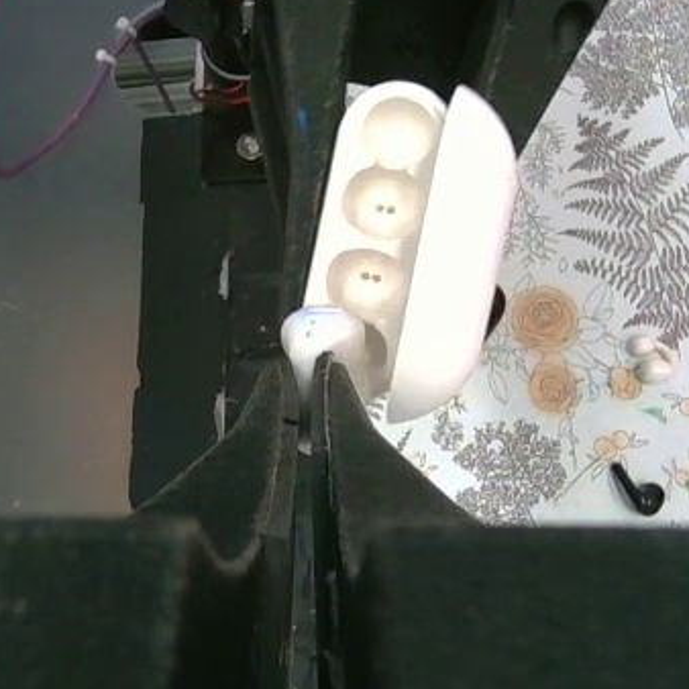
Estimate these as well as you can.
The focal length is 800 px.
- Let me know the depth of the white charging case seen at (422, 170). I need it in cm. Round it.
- approx. 16 cm
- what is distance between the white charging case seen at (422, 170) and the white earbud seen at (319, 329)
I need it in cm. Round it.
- approx. 4 cm
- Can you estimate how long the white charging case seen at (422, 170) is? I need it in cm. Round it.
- approx. 6 cm
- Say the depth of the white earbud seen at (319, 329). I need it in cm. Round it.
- approx. 15 cm
